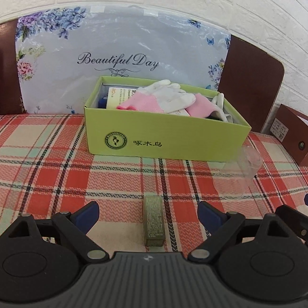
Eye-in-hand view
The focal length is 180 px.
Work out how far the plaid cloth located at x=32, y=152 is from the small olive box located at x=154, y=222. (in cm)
24.6
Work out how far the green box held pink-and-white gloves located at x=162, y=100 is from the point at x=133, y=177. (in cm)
14.1
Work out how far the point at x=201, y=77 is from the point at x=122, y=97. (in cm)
19.6
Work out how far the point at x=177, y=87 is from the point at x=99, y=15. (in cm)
23.0
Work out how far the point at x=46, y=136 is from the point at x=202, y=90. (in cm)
35.9
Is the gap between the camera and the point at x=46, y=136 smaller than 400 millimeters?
Yep
